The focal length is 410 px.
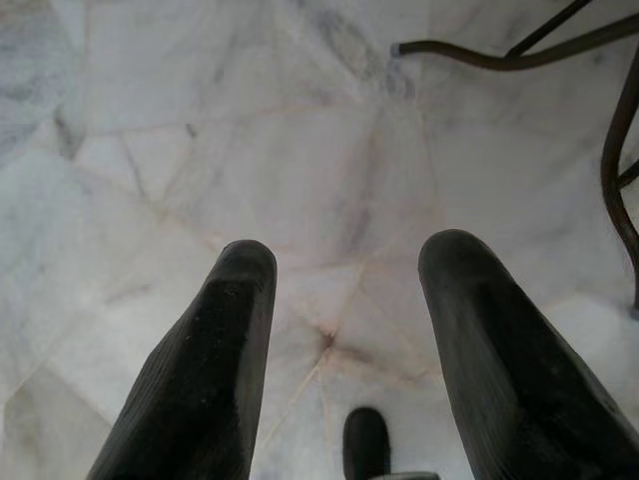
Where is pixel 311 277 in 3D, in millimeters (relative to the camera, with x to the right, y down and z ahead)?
(-23, 63, 669)

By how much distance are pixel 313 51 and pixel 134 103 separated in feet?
1.188

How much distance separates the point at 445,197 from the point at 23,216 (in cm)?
75.2

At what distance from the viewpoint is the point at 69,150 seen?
2.492 feet

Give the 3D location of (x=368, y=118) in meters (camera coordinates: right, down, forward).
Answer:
(0.080, -0.221, 0.746)

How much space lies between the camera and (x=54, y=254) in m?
0.701

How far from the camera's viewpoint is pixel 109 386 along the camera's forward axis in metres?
0.642

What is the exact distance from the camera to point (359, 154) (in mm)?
726

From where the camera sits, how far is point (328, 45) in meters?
0.792

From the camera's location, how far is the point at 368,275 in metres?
0.668

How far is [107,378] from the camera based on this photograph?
2.116ft

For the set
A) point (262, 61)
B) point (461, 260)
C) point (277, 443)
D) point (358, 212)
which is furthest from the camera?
point (262, 61)

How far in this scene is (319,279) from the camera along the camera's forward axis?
0.668 meters

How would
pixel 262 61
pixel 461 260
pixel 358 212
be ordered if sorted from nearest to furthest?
pixel 461 260 < pixel 358 212 < pixel 262 61

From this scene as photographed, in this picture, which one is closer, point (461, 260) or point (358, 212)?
point (461, 260)

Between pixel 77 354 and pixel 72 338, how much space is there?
2.8cm

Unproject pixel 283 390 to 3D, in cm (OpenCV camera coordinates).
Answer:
(-6.5, 23.3, 62.5)

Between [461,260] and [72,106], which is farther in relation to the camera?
[72,106]

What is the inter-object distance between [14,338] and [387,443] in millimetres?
627

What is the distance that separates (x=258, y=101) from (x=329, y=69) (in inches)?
5.94

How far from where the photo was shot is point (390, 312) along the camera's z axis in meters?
0.652

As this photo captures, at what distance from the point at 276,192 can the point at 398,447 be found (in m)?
0.451

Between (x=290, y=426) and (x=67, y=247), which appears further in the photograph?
(x=67, y=247)
